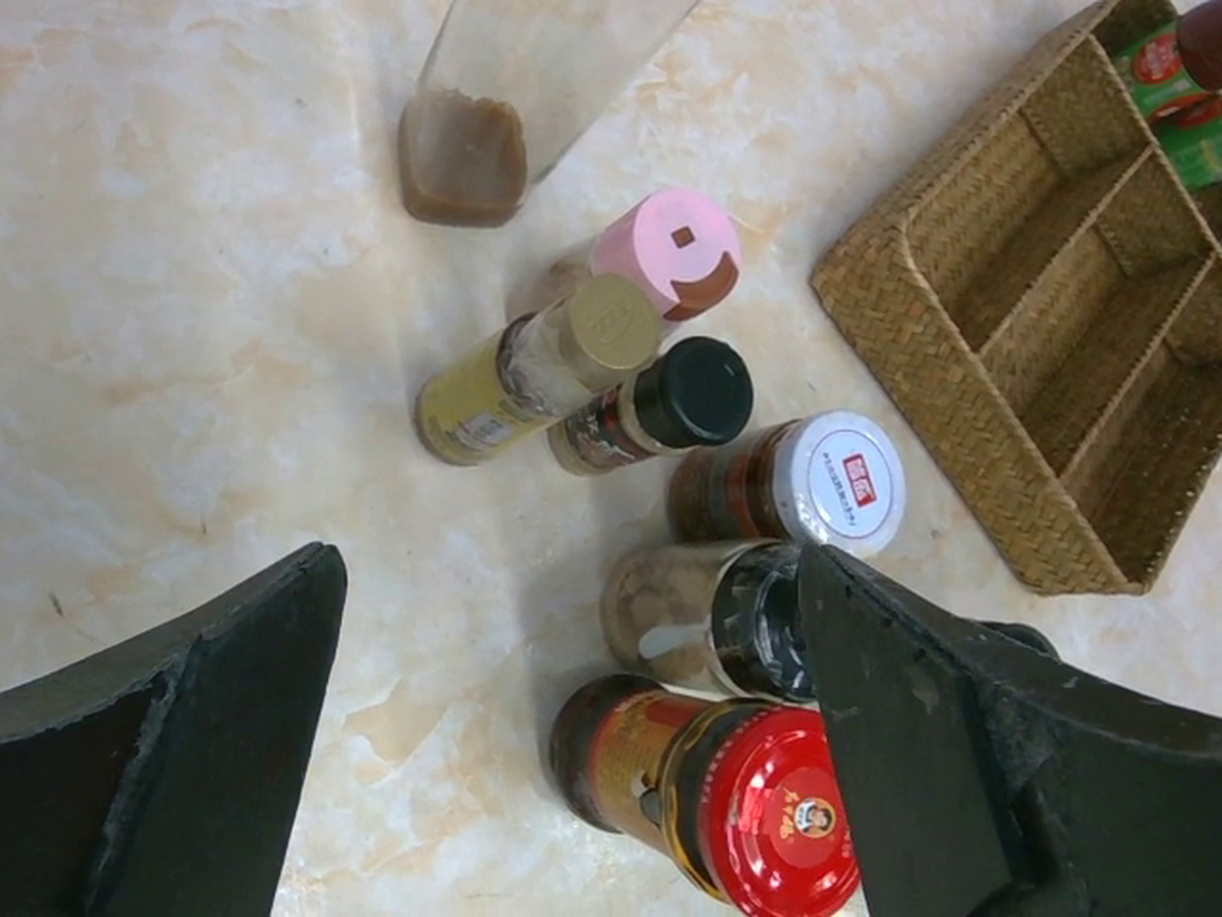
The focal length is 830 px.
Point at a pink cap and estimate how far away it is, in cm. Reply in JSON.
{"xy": [669, 247], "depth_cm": 30.0}
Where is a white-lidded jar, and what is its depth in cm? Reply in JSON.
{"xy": [804, 482], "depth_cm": 32.3}
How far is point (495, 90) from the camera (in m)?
0.29
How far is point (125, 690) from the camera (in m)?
0.08
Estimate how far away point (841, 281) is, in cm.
45.4
